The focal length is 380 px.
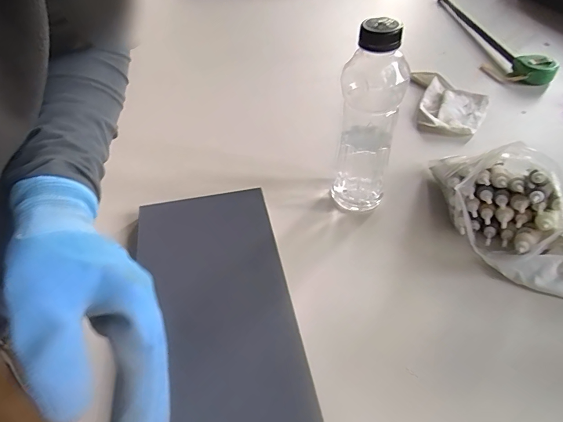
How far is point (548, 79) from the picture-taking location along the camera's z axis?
2.290ft

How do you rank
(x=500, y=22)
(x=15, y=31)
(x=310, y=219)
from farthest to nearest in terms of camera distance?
(x=500, y=22), (x=310, y=219), (x=15, y=31)

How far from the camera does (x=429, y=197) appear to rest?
1.694 ft

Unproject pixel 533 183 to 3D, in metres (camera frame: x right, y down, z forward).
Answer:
(0.280, -0.031, 0.424)

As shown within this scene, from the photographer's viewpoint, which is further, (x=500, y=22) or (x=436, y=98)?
(x=500, y=22)

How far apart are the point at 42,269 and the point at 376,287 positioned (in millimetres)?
333

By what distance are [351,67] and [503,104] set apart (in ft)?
1.48

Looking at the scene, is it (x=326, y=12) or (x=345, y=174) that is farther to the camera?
(x=326, y=12)

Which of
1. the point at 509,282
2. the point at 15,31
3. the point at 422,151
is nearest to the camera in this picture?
the point at 15,31

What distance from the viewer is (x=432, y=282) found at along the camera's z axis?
0.43 metres

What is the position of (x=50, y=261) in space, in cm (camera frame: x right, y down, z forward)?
(-12.7, 2.8, 20.8)

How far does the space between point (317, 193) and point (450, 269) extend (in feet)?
0.63

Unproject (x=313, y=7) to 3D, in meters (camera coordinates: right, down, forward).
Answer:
(0.096, -0.598, 1.118)

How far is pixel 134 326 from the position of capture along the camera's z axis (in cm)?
21.6

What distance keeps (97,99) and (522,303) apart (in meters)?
0.45

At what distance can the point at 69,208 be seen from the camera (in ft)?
0.80

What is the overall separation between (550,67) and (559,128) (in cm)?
14.6

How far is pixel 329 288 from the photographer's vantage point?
0.44 metres

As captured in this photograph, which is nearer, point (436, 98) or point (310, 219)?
point (310, 219)

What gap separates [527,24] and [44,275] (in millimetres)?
1147

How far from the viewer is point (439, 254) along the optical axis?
1.490ft

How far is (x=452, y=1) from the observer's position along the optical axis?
99.8 cm

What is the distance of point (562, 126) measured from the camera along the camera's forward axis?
2.146 ft
